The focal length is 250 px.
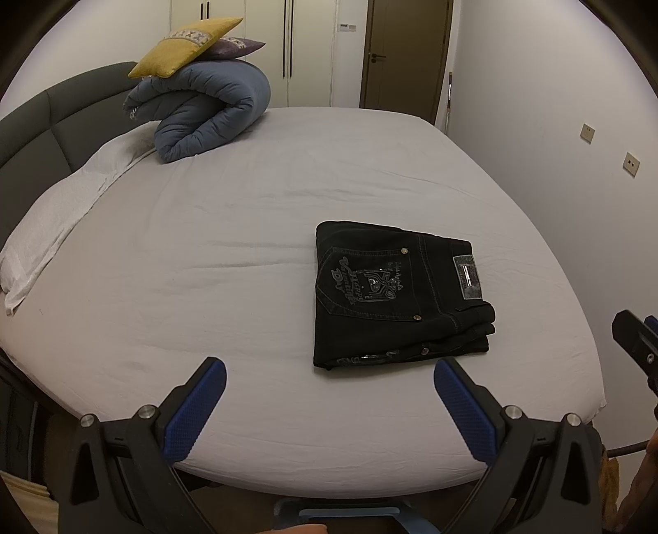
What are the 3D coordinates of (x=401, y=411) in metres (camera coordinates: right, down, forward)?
(0.116, 0.218, 0.365)

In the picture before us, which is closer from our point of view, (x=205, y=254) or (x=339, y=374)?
(x=339, y=374)

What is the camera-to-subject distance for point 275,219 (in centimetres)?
66.5

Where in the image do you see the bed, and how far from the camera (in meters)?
[206, 255], 0.572 meters

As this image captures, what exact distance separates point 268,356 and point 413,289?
1.034ft

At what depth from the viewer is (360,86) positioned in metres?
2.507

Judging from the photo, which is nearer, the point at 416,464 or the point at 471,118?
the point at 416,464

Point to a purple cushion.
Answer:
[239,45]

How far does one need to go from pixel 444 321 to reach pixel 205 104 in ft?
4.740

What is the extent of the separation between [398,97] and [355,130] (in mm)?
2247

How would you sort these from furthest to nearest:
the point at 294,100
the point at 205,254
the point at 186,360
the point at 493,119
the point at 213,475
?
the point at 294,100
the point at 493,119
the point at 205,254
the point at 186,360
the point at 213,475

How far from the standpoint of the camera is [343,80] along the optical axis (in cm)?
241.6

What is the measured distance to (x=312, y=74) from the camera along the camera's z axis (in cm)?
228.8

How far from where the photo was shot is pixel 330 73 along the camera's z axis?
7.559ft

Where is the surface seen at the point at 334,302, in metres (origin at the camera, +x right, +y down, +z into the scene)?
(0.006, 0.042, 0.462)

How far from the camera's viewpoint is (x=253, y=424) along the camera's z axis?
33.9 cm

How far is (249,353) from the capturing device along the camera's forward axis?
0.422 meters

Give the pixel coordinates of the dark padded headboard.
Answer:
(45,127)

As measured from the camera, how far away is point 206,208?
2.309 feet

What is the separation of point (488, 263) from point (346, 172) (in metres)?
0.564
